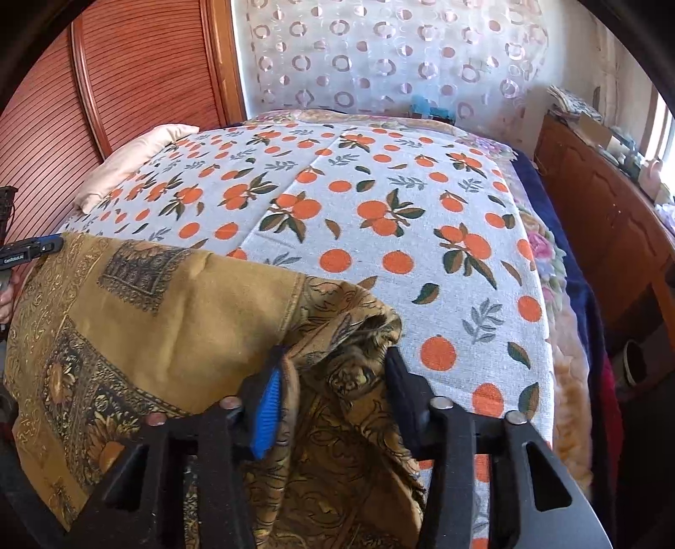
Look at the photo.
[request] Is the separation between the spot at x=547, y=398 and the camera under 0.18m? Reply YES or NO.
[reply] YES
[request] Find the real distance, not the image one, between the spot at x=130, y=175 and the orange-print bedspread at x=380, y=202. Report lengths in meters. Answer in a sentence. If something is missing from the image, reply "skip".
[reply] Going straight from the spot at x=130, y=175 to the orange-print bedspread at x=380, y=202 covers 0.400m.
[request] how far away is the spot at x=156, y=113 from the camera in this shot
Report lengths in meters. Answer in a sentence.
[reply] Measured from the camera, the spot at x=156, y=113 is 0.660m away.
